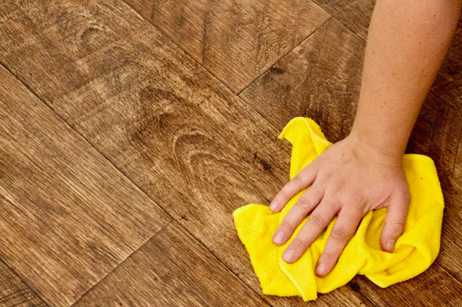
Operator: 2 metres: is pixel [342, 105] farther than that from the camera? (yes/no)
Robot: No
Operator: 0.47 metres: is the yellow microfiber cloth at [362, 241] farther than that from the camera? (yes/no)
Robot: Yes
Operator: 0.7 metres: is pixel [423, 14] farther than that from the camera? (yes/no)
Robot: Yes
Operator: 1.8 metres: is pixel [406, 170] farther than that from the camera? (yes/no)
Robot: No
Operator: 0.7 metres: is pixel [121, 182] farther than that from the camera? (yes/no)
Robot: Yes
